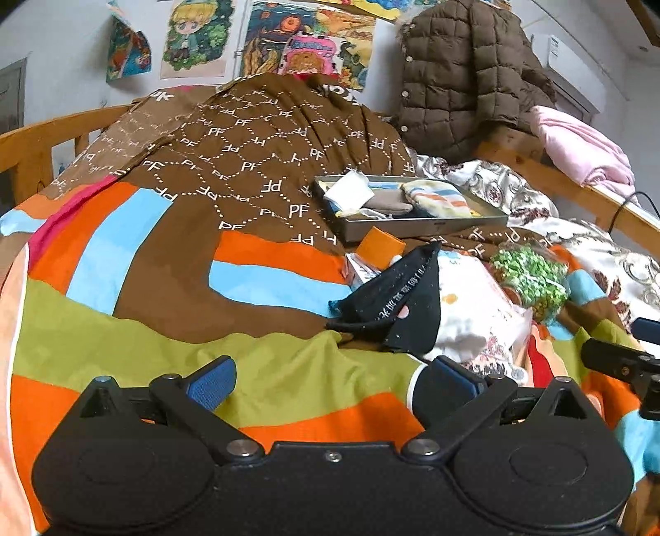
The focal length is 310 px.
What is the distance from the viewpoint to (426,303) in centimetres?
27.2

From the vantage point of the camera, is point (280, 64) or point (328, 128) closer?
point (328, 128)

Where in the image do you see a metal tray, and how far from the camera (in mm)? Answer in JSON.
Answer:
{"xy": [429, 226], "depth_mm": 517}

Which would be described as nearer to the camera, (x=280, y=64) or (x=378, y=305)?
(x=378, y=305)

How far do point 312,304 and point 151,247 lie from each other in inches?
6.88

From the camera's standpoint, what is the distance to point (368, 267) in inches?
15.00

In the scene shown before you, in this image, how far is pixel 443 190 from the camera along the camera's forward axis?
1.791 ft

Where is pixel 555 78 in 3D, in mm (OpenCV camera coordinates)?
(1321, -1223, 1146)

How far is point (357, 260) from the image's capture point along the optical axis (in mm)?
389

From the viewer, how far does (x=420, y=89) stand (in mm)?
884

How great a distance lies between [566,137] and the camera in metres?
0.55

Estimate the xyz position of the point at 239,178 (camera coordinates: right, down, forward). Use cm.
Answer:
(-16.9, -19.1, 51.6)

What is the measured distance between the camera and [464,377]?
0.11 meters

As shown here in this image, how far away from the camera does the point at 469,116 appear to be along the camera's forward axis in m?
0.82

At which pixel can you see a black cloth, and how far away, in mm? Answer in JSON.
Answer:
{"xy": [396, 297], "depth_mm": 278}

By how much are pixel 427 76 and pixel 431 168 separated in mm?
356

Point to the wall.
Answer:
[67,50]

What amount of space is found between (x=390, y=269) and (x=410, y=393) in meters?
0.12

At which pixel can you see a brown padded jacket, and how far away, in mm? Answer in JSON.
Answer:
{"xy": [462, 79], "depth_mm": 782}

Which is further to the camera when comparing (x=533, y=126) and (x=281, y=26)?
(x=281, y=26)

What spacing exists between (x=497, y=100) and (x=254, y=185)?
2.392ft
